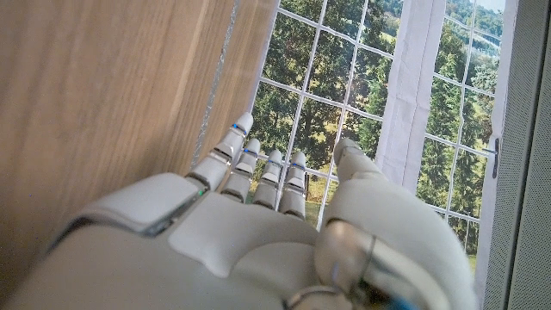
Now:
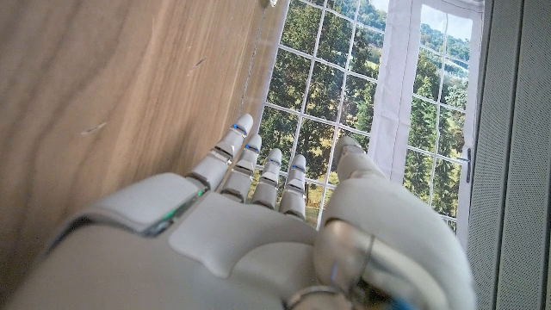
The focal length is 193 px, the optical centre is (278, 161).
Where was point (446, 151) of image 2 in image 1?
[470, 142]
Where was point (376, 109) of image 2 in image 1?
[391, 90]
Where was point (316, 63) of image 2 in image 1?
[322, 32]
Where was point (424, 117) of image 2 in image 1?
[446, 101]
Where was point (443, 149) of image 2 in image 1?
[467, 139]
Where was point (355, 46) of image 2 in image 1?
[368, 14]
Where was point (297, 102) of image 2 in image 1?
[298, 78]
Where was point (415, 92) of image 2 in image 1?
[436, 71]
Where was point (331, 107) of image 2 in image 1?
[337, 85]
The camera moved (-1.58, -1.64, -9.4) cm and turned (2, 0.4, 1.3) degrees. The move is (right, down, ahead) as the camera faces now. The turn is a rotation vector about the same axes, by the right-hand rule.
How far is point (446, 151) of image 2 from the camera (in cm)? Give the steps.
Same point in image 1: (470, 142)
Lens distortion: small
With the camera's turn undone = (470, 142) rotated by (-2, -0.4, -1.3) degrees = (466, 145)
Shift in x = 466 − 446 = 20 px
Pixels from centre = 466 − 278 = 188 px
Depth = (focal length × move right − pixels from centre × move ahead) ÷ shift = (193 × (-1.58) − 188 × (-9.4)) ÷ 20 = (-304.94 − (-1767.2)) ÷ 20 = 1462.26 ÷ 20 = 73.1 cm
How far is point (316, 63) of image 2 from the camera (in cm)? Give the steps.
Same point in image 1: (322, 32)
Lens distortion: small, but non-square pixels can throw off triangulation
Depth by eye ≈ 69.0 cm
